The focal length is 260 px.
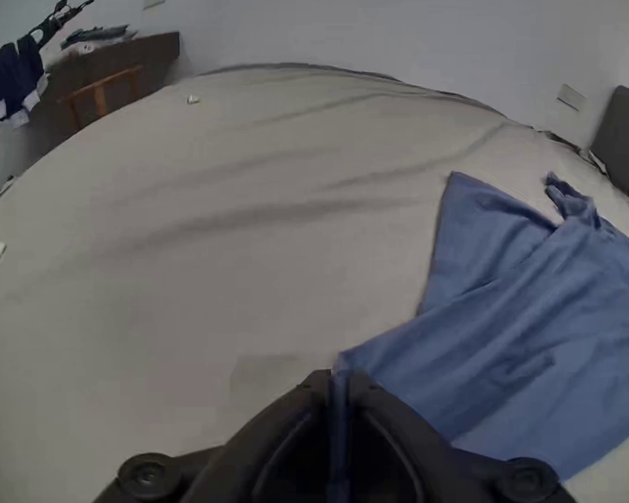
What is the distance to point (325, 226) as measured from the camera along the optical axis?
219 mm

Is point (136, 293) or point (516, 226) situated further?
point (516, 226)

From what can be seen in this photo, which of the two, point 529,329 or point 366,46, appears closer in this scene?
point 529,329

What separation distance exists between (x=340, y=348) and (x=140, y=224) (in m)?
0.209

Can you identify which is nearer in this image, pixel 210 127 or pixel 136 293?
pixel 136 293

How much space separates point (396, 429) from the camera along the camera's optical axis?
0.201 feet

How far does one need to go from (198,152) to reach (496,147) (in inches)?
22.65

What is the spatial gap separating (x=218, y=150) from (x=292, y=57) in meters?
1.032

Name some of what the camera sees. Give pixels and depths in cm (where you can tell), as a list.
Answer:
- stand (11, 79)
- shirt (542, 326): 14.3 cm
- wooden chair (100, 93)
- small scrap (194, 98): 53.2 cm

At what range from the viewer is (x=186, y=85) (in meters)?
0.719

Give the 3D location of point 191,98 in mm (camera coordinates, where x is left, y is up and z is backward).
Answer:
(311, 376, -533)

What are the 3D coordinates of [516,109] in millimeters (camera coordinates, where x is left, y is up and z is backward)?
(-941, 701, -872)

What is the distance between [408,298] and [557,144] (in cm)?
124.0

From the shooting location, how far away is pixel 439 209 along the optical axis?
250mm

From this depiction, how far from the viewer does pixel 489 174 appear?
33.3cm

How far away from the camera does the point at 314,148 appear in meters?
0.327

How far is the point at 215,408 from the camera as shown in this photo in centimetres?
11.7

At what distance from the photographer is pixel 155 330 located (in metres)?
0.145
